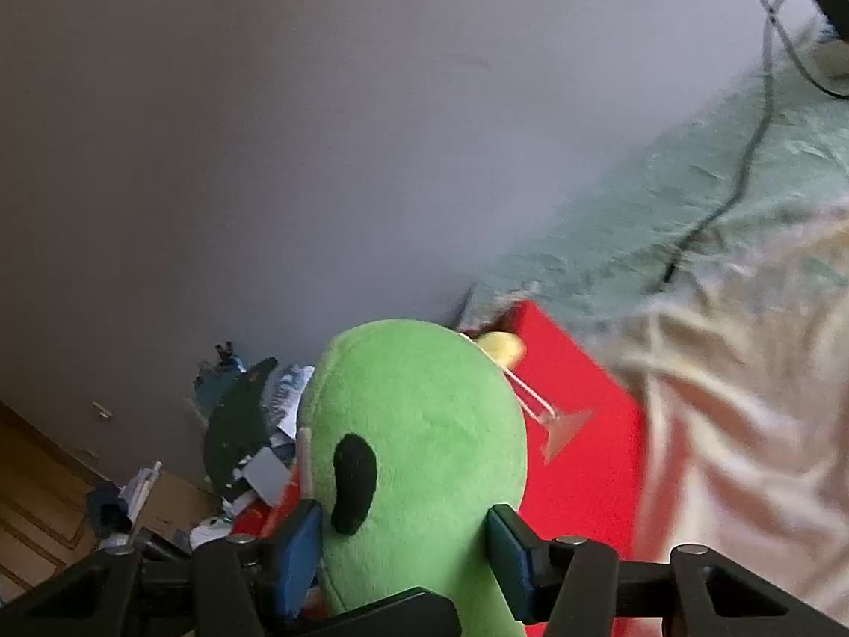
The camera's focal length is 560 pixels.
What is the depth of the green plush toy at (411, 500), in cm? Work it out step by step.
Actual span ~ 5.4 cm
Edge pixels: (318, 501), (519, 499)
Span in pixels = sqrt((519 - 318)**2 + (501 - 499)**2) = 201 px
Depth = focal length * actual span / span in pixels = 560 * 5.4 / 201 = 15.0 cm
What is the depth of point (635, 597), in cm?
8.8
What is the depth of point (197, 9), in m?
0.592
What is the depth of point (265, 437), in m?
0.899
